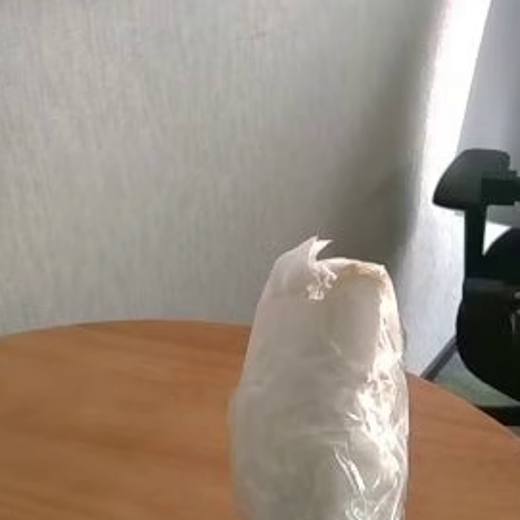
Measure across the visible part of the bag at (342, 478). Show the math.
Physical size: about 3.9 cm
Endpoints: (235, 478), (405, 478)
Apparent size = 405 - 235 = 170 px
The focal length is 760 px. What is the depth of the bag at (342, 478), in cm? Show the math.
Depth = focal length * physical size / apparent size = 760 * 3.9 / 170 = 17.4 cm
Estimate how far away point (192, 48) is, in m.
0.72
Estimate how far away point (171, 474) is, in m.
0.44
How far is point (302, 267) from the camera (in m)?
0.19
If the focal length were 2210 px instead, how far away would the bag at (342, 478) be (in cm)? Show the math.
Depth = focal length * physical size / apparent size = 2210 * 3.9 / 170 = 50.7 cm
